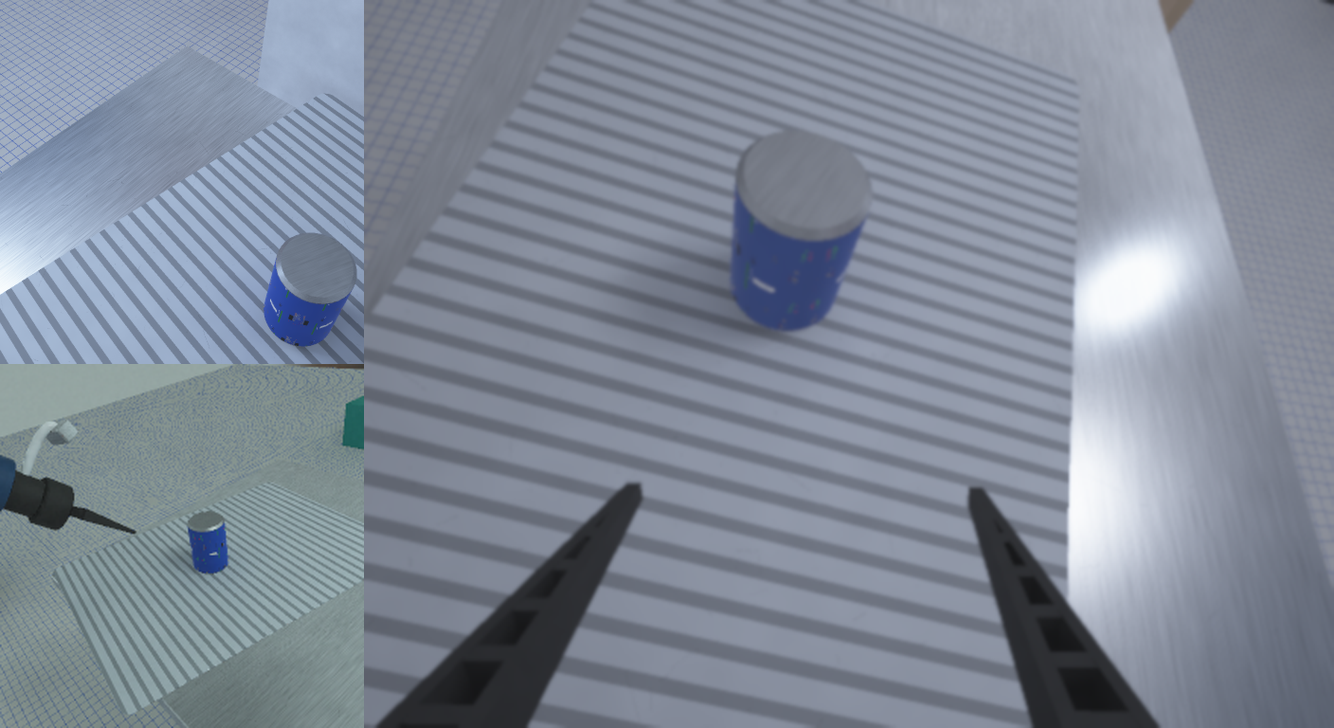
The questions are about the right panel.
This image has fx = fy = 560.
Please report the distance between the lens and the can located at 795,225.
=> about 11.0 in
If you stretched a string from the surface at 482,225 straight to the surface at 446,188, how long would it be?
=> about 1.6 in
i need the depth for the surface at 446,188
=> about 14.5 in
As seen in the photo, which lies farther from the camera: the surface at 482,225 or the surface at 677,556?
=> the surface at 482,225
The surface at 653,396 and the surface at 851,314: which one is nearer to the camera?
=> the surface at 653,396
